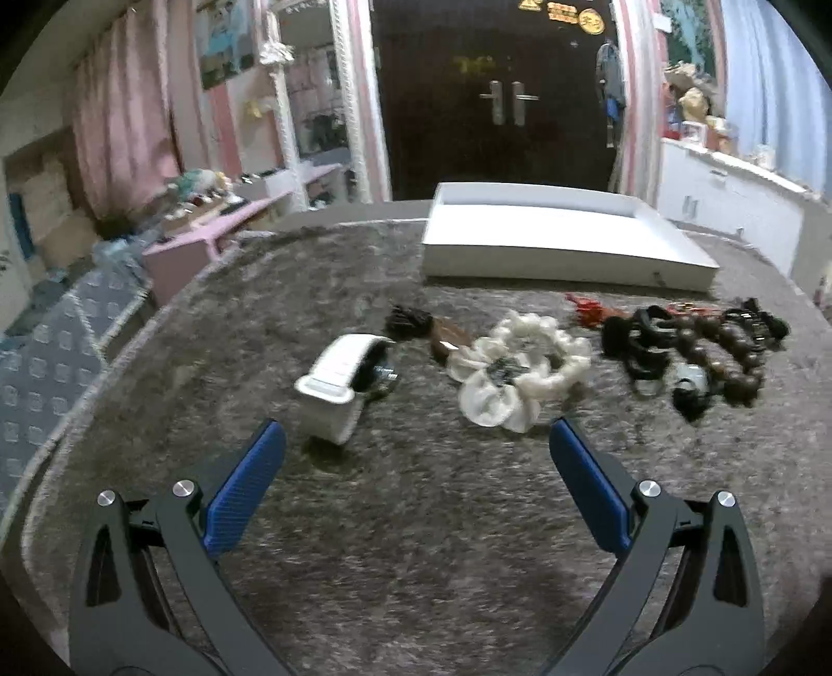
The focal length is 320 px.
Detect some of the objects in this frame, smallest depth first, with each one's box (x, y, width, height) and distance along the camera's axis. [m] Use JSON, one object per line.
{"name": "white wristwatch", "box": [295, 334, 98, 111], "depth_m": 0.151}
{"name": "black hair tie", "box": [633, 305, 42, 44], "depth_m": 0.159}
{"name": "black hair tie", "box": [623, 354, 44, 27], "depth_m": 0.174}
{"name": "white flower scrunchie", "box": [447, 311, 144, 122], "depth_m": 0.188}
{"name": "black hair tie", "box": [602, 316, 30, 42], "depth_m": 0.190}
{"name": "brown pendant", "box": [431, 317, 42, 44], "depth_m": 0.218}
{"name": "black hair tie", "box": [385, 305, 48, 35], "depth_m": 0.233}
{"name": "pink desk", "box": [143, 198, 135, 109], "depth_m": 1.023}

